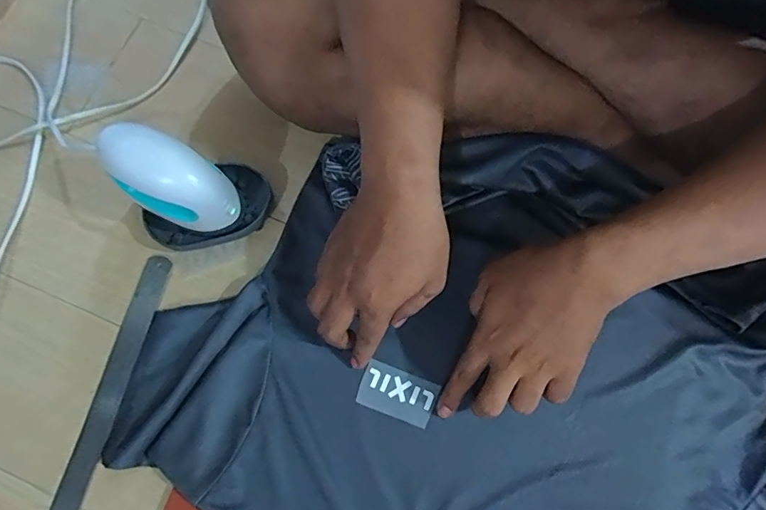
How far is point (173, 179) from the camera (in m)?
0.353
